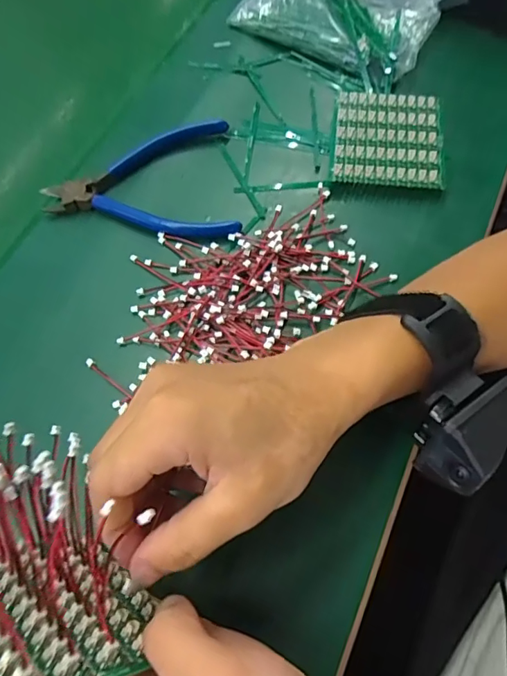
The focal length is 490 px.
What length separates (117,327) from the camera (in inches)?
12.82

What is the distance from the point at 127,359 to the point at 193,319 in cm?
4.9

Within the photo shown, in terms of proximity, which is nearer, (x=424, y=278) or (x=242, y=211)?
(x=424, y=278)

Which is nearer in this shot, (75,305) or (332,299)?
(332,299)

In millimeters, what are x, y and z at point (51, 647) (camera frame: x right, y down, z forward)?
(-69, 106, 168)

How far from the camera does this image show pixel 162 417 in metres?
0.182

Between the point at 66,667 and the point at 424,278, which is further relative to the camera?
the point at 424,278

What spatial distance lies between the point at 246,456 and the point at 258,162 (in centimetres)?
26.3

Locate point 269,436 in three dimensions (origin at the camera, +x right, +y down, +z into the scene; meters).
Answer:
(0.006, 0.039, 0.193)

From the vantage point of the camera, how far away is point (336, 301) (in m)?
0.317

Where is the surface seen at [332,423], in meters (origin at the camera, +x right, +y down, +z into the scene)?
(0.033, 0.036, 0.207)

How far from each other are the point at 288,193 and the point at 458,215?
122 mm

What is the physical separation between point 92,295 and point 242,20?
0.294m

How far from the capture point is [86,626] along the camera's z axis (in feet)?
0.609

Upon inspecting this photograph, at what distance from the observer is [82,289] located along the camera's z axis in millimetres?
369

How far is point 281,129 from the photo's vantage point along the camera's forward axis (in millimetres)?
390

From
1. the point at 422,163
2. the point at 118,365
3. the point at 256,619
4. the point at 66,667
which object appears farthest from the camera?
the point at 422,163

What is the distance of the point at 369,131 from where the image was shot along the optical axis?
368 millimetres

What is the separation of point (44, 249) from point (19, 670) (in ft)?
0.947

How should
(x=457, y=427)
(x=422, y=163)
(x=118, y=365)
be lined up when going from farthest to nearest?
(x=422, y=163)
(x=118, y=365)
(x=457, y=427)

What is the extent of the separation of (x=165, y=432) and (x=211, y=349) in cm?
12.7

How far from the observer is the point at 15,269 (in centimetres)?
37.0

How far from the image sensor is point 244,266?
0.327 metres
